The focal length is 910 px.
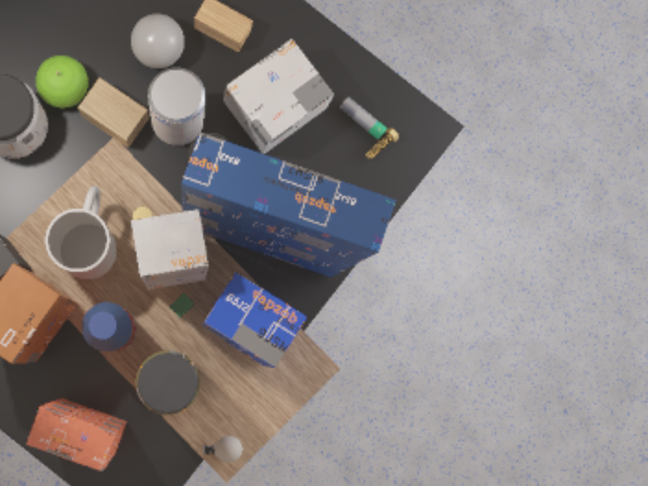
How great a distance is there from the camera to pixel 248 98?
1112 millimetres

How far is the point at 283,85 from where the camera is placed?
3.677 feet

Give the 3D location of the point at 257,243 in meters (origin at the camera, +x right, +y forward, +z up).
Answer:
(-0.080, 1.081, 0.000)

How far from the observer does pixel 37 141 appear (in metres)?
1.11

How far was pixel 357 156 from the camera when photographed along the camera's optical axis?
119.4 centimetres

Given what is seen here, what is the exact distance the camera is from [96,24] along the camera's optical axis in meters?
1.16

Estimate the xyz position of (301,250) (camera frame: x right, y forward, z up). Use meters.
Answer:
(-0.026, 1.027, -0.009)

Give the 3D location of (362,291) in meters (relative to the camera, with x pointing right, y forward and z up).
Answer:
(0.083, 2.044, -0.108)

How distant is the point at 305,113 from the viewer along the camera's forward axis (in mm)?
1121

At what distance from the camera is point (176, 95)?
3.425 feet

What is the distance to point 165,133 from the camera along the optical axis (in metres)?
1.11

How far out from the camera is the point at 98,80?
111.1 cm
